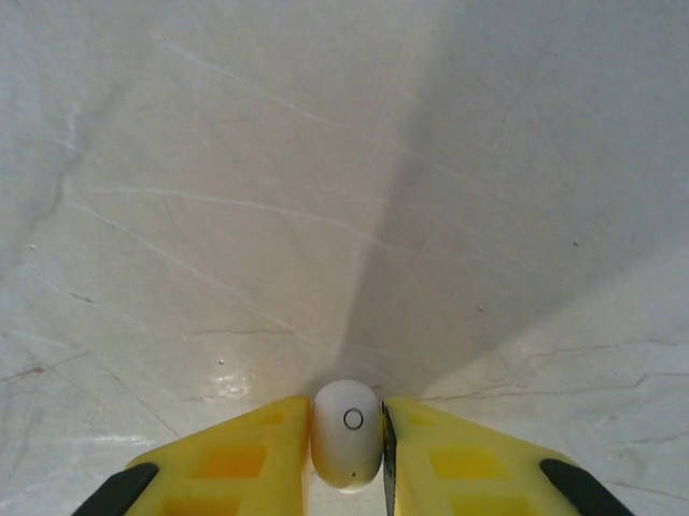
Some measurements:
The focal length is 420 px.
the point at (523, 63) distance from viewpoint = 75 mm.
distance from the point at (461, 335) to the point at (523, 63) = 54 mm.
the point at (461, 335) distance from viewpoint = 91 mm.
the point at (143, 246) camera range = 89 mm.
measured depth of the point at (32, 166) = 85 mm.
